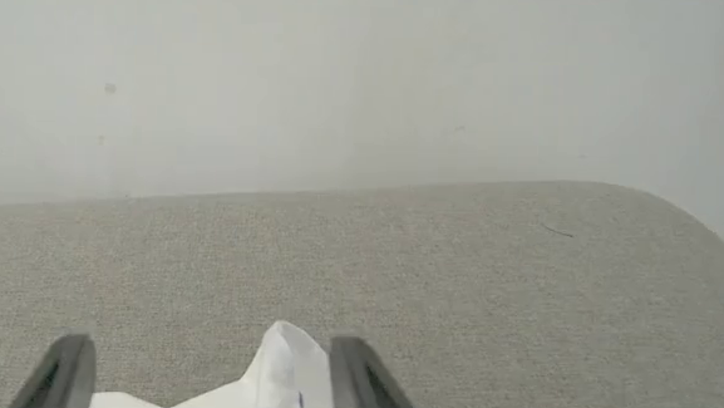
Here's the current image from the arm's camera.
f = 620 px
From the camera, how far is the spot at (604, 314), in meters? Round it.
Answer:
0.37m
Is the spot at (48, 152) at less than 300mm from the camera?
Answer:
no
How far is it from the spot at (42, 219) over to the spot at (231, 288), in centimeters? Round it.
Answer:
17cm
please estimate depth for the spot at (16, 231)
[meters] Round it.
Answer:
0.39m
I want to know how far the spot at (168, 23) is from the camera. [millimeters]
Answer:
513mm
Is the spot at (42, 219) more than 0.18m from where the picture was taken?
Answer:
yes
